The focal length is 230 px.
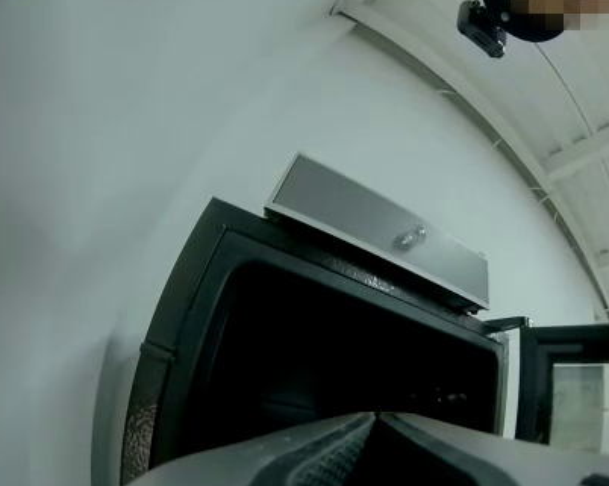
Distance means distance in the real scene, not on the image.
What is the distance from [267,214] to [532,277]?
1536mm

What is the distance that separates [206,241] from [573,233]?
304.6cm

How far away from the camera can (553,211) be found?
1.39 meters

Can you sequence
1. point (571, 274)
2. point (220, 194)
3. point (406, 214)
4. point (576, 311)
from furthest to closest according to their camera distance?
point (571, 274) > point (576, 311) > point (220, 194) > point (406, 214)

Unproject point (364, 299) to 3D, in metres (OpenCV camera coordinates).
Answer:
(0.045, 0.043, 0.169)

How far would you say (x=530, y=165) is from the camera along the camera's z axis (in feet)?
4.12

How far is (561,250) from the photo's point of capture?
1291mm

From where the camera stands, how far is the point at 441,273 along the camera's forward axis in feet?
0.60

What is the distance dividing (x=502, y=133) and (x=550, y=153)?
0.59 metres

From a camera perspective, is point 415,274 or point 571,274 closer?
point 415,274

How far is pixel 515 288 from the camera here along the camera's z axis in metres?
0.81

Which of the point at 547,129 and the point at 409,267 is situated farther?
the point at 547,129

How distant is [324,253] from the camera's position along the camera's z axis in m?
0.18

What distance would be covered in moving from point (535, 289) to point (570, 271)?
4.070ft

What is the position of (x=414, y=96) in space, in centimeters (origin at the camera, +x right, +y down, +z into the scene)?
(54.6, -85.4, 112.0)

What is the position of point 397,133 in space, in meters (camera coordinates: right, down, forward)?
(0.361, -0.475, 0.895)

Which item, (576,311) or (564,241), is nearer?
(576,311)

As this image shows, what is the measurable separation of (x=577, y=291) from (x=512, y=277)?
5.689ft

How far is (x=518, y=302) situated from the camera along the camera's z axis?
0.78 m

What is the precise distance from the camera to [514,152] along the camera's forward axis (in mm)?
1294

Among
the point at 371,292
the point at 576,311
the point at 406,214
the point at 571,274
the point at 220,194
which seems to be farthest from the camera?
the point at 571,274

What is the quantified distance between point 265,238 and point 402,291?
12.0 cm

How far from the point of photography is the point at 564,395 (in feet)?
0.35
